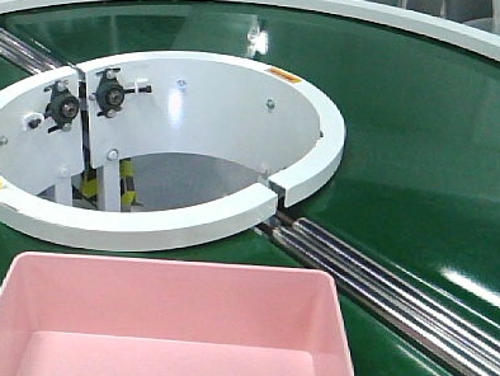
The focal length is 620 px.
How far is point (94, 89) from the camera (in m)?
1.265
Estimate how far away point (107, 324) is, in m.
0.673
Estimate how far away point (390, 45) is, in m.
1.561
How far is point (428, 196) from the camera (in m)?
0.928
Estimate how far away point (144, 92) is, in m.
1.316
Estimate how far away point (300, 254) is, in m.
0.807
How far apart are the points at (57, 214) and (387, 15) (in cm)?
110.2
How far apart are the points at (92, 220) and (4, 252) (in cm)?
12.2
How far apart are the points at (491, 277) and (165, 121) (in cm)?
74.3
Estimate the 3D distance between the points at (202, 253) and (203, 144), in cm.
58.6
